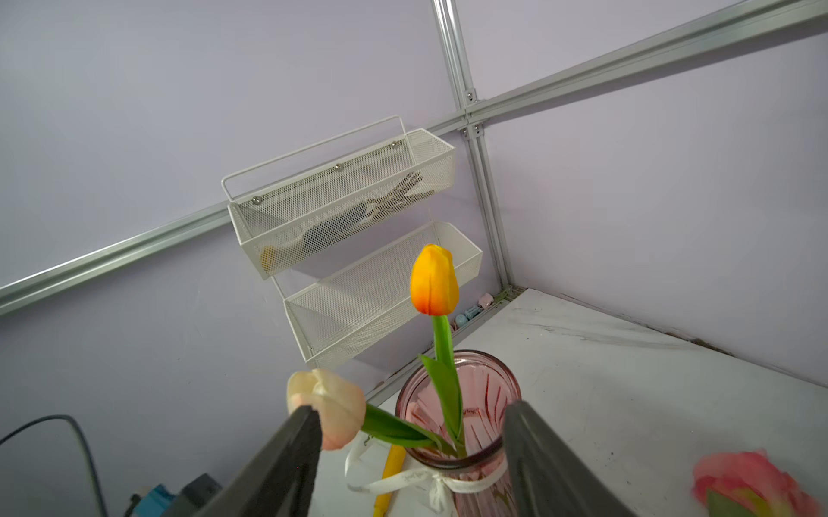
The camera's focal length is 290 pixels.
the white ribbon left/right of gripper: right
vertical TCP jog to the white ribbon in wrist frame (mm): 162 down
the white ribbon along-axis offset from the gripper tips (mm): 63
